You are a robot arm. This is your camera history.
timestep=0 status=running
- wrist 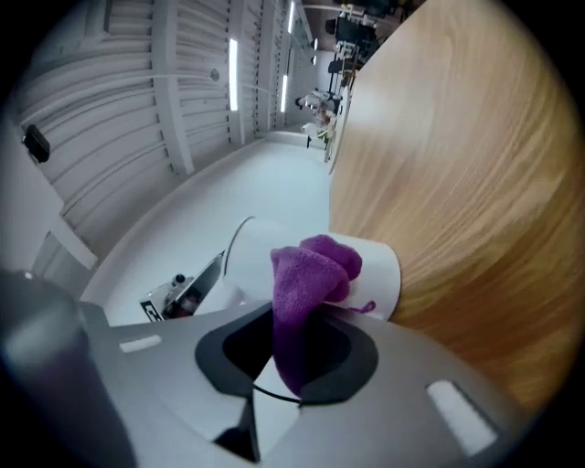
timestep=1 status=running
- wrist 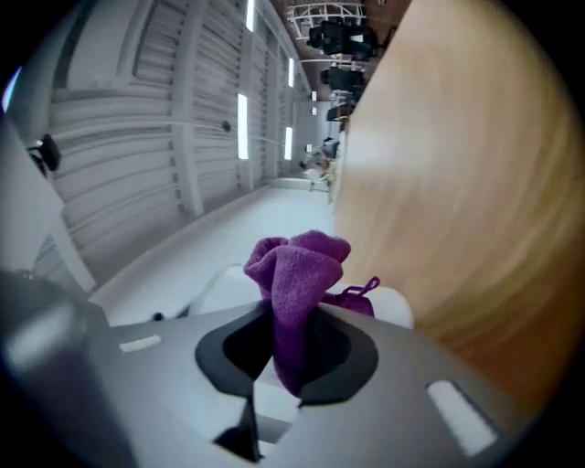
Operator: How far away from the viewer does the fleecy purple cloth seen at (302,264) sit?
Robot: 0.084 m
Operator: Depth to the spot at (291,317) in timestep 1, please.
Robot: 0.078 m
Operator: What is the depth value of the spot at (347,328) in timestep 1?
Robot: 0.060 m
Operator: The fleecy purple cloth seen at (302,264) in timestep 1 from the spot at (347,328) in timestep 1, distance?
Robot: 0.045 m
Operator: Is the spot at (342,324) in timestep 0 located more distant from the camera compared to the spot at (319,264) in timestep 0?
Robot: no
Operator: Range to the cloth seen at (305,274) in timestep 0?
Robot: 0.089 m
